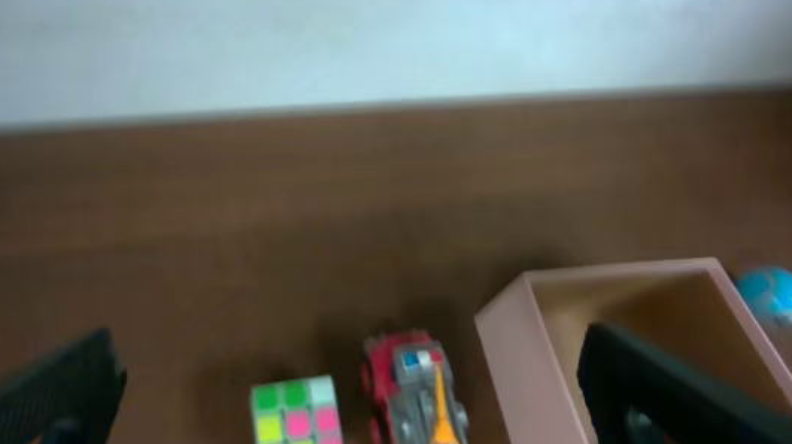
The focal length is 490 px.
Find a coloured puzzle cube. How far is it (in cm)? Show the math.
Position in the image: (291, 404)
Edge pixels: (254, 422), (337, 410)
Span in pixels = √((337 - 254)² + (422 - 410)²) = 84 px
Physical span ≈ 5.6 cm
Distance = focal length · physical span / span in pixels = 490 · 5.6 / 84 = 32.7 cm
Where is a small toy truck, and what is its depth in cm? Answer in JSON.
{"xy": [421, 419], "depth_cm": 32.7}
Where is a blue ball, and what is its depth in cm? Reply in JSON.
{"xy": [773, 289], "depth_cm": 47.4}
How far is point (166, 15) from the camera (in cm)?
43.6
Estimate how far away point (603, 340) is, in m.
0.088
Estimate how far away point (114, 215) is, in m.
0.452
